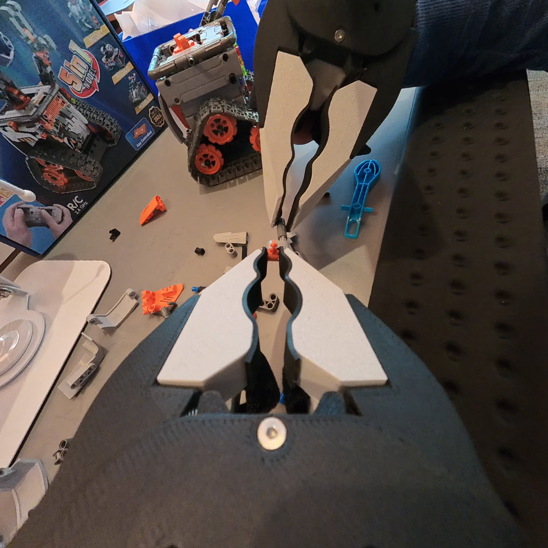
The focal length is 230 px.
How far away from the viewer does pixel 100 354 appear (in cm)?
21.7

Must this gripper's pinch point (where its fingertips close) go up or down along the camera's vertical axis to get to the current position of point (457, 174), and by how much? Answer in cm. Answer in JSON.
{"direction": "up", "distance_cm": 6.7}

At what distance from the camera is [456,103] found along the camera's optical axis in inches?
9.09

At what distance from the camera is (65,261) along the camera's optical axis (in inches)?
12.04

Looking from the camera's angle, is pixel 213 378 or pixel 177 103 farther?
pixel 177 103

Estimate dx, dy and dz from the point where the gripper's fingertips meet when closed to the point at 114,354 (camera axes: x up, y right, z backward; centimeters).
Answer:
(-9.3, -15.3, -6.9)

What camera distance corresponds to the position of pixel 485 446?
0.114 meters

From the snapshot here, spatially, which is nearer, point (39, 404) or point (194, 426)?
point (194, 426)

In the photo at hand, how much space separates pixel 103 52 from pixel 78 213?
0.750 feet

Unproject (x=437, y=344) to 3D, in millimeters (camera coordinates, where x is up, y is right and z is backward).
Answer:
(-43, 99, -140)

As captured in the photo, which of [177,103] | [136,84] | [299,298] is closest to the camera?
[299,298]

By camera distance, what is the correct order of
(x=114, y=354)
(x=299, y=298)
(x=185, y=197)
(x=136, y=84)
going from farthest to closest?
(x=136, y=84) → (x=185, y=197) → (x=114, y=354) → (x=299, y=298)

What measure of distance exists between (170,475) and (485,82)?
1.257 ft

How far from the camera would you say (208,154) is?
28.5 cm

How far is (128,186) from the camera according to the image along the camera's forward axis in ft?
1.191

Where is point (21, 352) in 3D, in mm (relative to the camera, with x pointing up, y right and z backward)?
(-81, -262, -238)

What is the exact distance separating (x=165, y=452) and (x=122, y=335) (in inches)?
8.85

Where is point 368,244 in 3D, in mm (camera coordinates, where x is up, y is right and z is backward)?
(27, 85, -206)

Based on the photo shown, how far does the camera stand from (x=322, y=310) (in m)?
0.087

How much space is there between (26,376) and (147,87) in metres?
0.443

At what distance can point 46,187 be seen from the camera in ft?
1.023

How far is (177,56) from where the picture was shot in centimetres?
22.9

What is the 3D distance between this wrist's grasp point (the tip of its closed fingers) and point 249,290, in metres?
0.060

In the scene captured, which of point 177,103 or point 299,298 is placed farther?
point 177,103

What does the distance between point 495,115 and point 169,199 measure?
0.366 metres

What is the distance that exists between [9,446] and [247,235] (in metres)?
0.280

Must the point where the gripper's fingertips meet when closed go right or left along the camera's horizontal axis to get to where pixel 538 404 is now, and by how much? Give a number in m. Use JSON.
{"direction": "right", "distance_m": 0.133}
